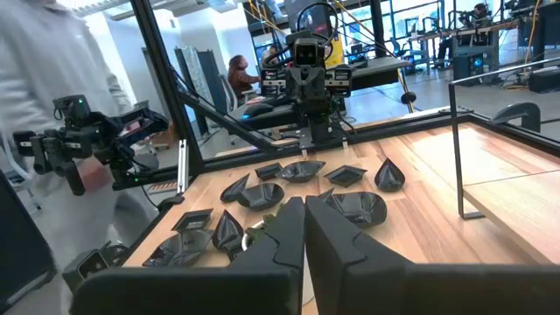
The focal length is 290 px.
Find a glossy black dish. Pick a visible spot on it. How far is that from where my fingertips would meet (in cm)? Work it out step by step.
Where the fingertips would meet: at (306, 208), depth ≈ 10.9 cm
Glossy black dish: at (261, 197), depth ≈ 53.0 cm
Forward = object depth - fingertip depth = 53.0 - 10.9 = 42.1 cm
Right of the fingertips ≈ -4.3 cm
Down from the fingertips ≈ 5.1 cm
Distance = √(forward² + right² + down²) = √(42.1² + (-4.3)² + 5.1²) = 42.6 cm
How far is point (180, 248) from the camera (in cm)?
42.8
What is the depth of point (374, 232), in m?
0.392
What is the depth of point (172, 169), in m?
0.851
